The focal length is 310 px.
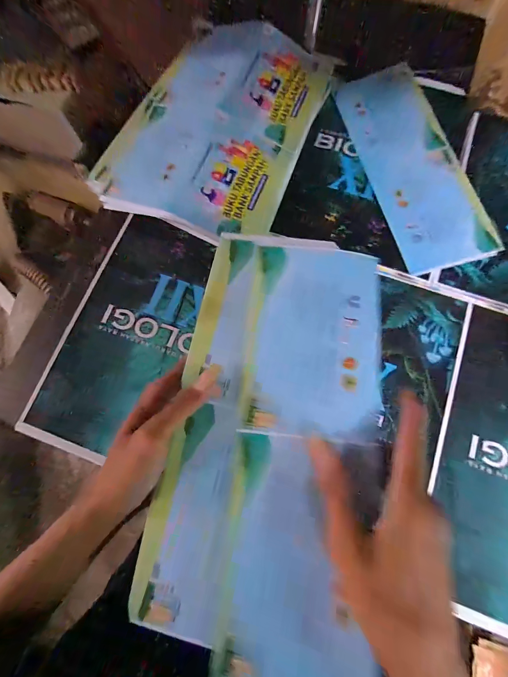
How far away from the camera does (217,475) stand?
22.6 centimetres

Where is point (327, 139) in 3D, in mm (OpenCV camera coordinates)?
(102, -276, 424)

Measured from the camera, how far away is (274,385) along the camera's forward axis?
240 millimetres

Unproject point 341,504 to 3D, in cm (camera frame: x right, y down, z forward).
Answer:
(6.0, 11.2, 20.7)

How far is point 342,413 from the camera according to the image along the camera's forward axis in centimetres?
22.7

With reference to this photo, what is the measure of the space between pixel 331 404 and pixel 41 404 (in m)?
0.313

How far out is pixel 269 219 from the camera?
15.05 inches

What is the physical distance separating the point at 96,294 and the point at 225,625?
0.342m

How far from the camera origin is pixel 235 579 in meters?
0.210

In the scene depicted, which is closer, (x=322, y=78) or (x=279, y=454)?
(x=279, y=454)

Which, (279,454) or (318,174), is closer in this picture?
(279,454)

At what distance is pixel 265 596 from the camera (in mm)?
206

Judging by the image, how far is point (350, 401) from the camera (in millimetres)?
230

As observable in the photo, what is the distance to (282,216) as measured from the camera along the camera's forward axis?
0.388 meters

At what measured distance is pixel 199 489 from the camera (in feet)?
0.736

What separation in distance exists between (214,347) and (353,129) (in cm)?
37.9

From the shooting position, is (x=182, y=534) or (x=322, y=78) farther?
(x=322, y=78)

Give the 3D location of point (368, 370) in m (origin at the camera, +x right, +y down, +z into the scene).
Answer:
(0.089, 0.025, 0.238)

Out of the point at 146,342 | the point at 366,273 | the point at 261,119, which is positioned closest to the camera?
the point at 366,273

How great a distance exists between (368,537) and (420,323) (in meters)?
0.248

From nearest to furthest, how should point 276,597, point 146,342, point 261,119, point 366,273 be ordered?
point 276,597
point 366,273
point 146,342
point 261,119

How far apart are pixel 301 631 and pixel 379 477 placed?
0.109m

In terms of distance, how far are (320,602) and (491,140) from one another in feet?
1.847
